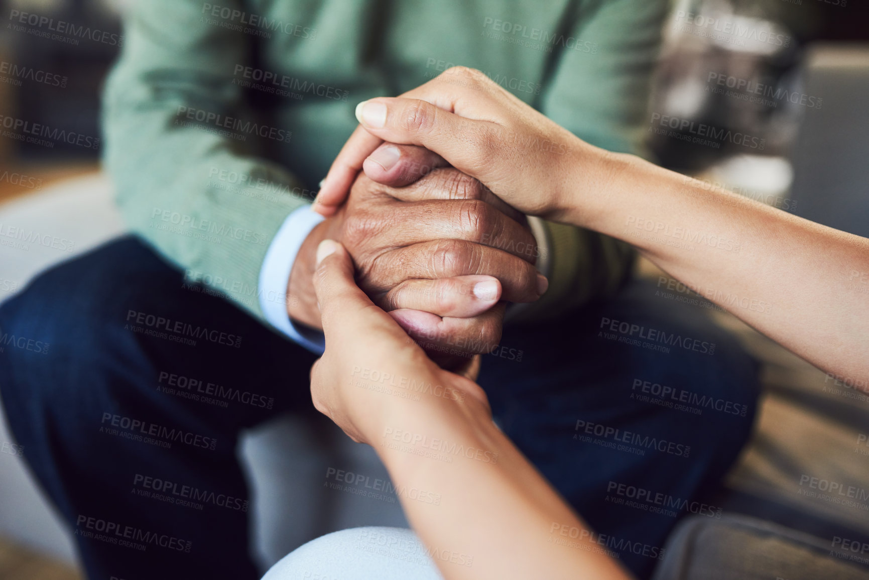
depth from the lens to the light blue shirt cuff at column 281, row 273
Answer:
Roughly 42.5 cm.
